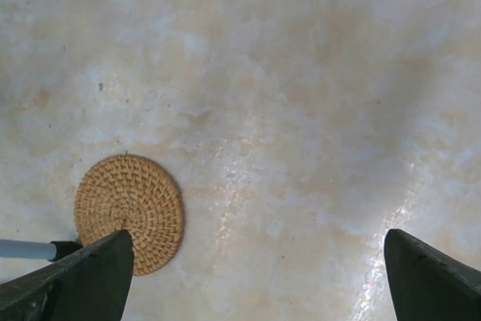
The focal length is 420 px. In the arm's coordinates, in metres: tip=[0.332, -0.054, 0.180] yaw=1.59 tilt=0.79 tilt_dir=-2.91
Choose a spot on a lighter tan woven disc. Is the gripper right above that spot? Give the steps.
Lighter tan woven disc: pixel (130, 198)
Going straight down, the gripper lands at: (308, 188)
Error right in the image: about -0.142 m
Error up in the image: about -0.013 m
Image right, in the arm's axes = (cos(yaw), sin(yaw)) = (cos(1.59), sin(1.59)) = (-0.019, 1.000)
Image up, in the arm's axes = (-sin(yaw), cos(yaw)) = (-1.000, -0.019)
Move = error right * image right + error up * image up = -0.142 * (-0.019, 1.000) + (-0.013) * (-1.000, -0.019) = (0.016, -0.142) m
New position = tip + move = (0.332, -0.054) + (0.016, -0.142) = (0.348, -0.196) m
Length of the move = sqrt(0.016^2 + (-0.142)^2) = 0.143 m
Lined up (within 0.02 m)? 0.143 >= 0.02, so no
